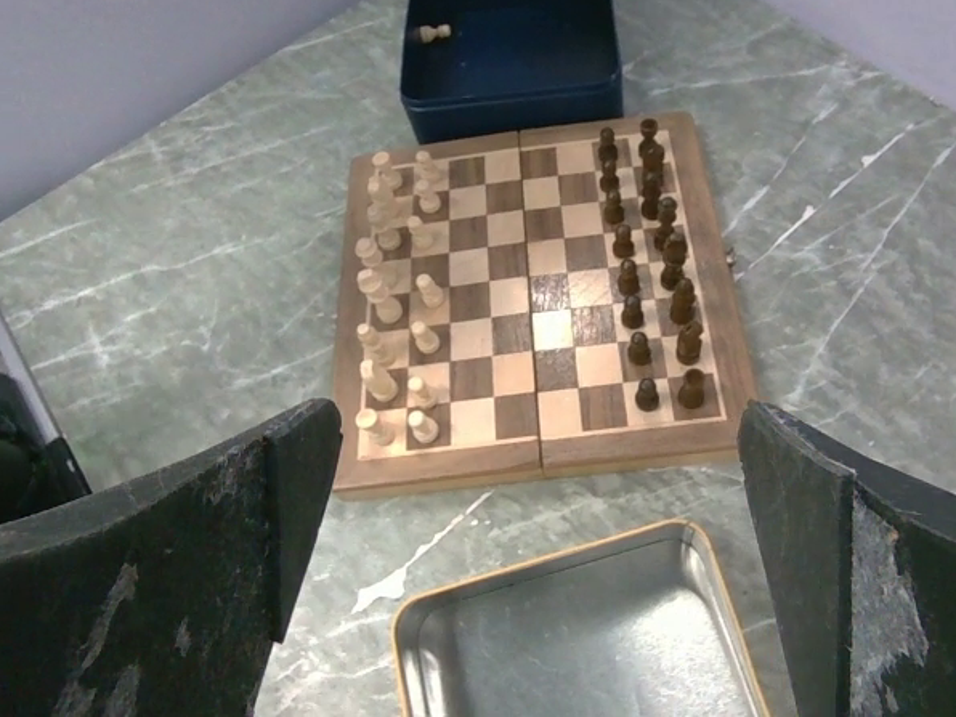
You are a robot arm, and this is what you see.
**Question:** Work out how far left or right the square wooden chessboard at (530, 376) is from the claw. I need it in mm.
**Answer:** Left 18 mm

